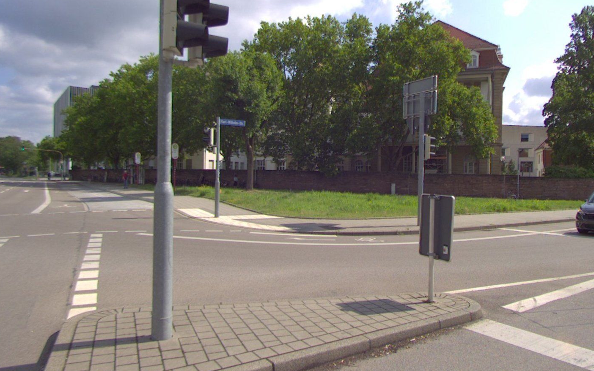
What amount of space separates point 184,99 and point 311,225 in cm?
3973

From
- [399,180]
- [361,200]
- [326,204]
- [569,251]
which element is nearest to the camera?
[569,251]

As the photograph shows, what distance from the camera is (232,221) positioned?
14.3m

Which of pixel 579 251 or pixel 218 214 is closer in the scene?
pixel 579 251

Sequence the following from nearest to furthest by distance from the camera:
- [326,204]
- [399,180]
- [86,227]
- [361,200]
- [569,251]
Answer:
1. [569,251]
2. [86,227]
3. [326,204]
4. [361,200]
5. [399,180]

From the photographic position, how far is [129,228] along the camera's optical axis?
1170cm

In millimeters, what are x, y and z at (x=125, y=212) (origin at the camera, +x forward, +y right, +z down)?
(15856, -6302, 956)

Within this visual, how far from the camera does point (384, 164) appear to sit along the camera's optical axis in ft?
186

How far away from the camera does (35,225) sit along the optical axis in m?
12.3

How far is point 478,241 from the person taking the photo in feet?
37.6

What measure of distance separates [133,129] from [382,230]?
47.4m

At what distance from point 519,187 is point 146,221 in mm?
37093

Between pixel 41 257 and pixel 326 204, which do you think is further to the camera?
pixel 326 204

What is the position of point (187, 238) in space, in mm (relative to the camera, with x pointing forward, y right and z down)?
(10455, -2657, 1236)

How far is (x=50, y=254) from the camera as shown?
8.05m

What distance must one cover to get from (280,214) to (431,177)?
97.4 ft

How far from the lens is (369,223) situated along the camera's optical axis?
14696 millimetres

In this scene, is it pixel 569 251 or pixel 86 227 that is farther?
pixel 86 227

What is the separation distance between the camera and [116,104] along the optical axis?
188 ft

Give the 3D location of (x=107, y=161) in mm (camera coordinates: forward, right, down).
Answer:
(80076, -35003, -4377)

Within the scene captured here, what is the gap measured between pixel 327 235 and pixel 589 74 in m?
49.8

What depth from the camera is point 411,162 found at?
5309 cm

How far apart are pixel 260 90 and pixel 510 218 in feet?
59.0
